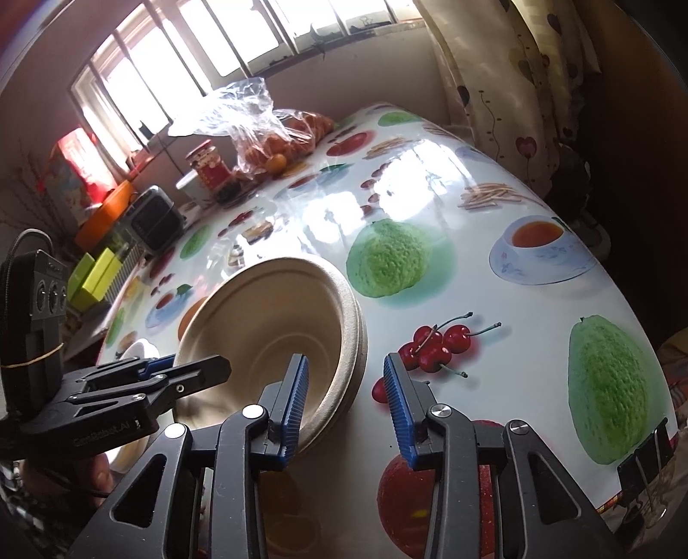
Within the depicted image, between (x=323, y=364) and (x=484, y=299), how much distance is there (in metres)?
0.112

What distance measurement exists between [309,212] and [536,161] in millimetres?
419

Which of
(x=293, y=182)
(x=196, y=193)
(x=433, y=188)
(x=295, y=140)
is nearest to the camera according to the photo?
(x=433, y=188)

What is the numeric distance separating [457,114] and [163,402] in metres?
0.806

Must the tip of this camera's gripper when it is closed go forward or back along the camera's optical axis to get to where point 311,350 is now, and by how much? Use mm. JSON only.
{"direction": "forward", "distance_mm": 42}

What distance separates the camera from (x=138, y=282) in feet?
1.543

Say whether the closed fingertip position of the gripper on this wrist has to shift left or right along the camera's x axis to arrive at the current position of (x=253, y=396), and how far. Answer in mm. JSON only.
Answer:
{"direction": "left", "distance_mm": 63}

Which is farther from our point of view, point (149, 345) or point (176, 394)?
point (149, 345)

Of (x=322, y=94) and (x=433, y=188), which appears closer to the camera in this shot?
(x=433, y=188)

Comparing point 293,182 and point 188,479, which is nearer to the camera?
point 188,479

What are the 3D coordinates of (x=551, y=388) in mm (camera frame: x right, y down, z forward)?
(112, 52, 103)

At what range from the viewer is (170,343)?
27.1 cm

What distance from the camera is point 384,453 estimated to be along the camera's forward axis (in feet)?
0.415

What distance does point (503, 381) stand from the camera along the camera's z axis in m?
0.120

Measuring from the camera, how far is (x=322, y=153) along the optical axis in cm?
44.8

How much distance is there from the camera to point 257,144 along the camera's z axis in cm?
43.9

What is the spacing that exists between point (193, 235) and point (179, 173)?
423 millimetres

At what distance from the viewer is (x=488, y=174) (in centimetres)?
22.2

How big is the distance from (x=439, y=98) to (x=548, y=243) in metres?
0.651

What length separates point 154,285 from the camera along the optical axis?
0.408m

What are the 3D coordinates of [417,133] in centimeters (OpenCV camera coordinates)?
(11.0, -23.8, 33.3)

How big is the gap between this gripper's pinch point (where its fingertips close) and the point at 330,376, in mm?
32

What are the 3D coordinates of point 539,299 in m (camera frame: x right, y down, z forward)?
(0.124, 0.004, 0.134)

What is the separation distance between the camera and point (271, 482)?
0.135 metres

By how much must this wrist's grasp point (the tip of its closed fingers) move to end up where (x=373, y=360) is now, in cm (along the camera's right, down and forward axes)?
(1.8, 0.7, 3.6)

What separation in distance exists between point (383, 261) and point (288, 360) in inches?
4.28

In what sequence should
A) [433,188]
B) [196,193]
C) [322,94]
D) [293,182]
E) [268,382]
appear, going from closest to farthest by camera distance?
[268,382]
[433,188]
[293,182]
[196,193]
[322,94]
